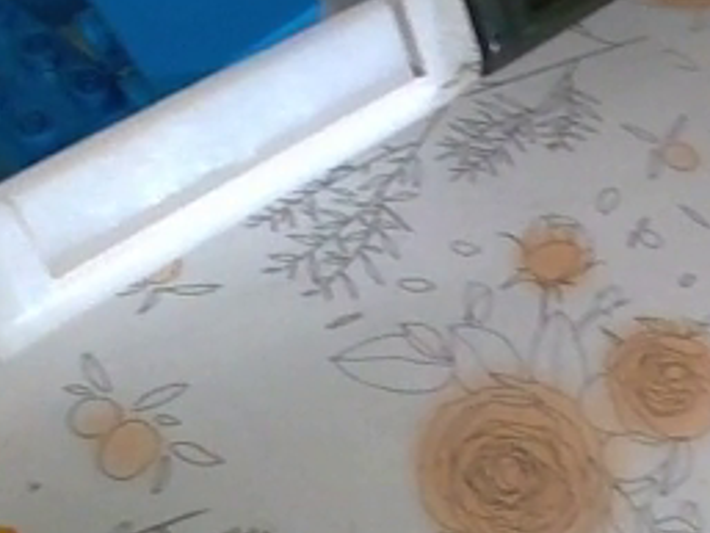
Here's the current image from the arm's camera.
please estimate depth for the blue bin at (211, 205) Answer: Approximately 214 millimetres.
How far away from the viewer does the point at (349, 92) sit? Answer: I'd estimate 228 millimetres.
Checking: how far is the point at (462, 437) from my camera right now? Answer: Approximately 227 millimetres.
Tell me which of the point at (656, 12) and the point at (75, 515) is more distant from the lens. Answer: That's the point at (656, 12).
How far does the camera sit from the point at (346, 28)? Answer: Somewhere near 225 millimetres.
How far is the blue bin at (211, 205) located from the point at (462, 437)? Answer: It comes to 71 millimetres.
